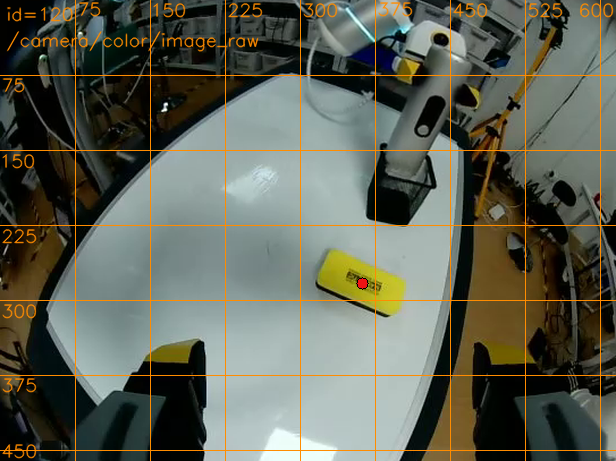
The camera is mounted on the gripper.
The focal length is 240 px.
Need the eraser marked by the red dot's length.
It's about 11.3cm long.
